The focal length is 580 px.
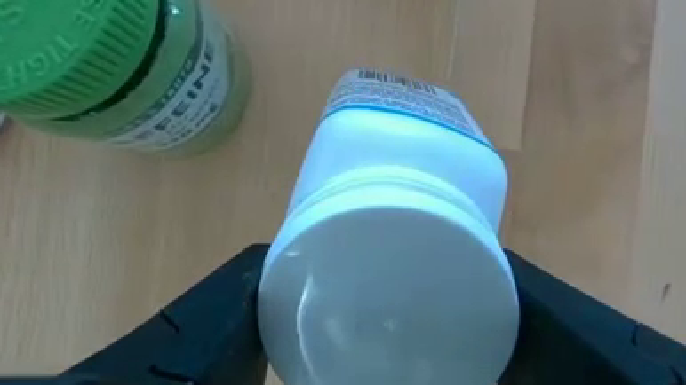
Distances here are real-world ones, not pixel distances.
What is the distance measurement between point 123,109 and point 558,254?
179 mm

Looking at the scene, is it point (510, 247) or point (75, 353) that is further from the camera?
point (510, 247)

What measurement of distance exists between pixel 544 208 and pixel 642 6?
0.092 metres

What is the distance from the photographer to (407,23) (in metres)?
0.193

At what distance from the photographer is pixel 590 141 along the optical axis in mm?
233

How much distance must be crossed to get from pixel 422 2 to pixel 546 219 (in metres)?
0.101

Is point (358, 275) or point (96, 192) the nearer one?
point (358, 275)

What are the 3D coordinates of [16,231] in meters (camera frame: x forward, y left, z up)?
(0.194, 0.111, -0.013)

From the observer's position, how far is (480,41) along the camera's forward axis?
0.773 feet

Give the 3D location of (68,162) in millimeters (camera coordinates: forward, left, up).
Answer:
(194, 94, 10)

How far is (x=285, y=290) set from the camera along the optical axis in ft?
0.281

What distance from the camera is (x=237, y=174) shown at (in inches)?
7.63

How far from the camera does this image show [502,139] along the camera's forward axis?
0.770 ft

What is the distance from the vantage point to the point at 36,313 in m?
0.194

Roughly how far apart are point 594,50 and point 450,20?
0.256ft

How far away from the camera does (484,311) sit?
86 mm

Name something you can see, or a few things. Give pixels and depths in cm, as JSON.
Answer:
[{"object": "white bottle", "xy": [390, 277], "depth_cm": 8.6}, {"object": "green-capped bottle", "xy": [25, 2], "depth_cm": 9.8}, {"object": "shelf", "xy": [567, 11], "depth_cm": 23.5}]

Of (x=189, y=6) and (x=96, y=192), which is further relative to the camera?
(x=96, y=192)
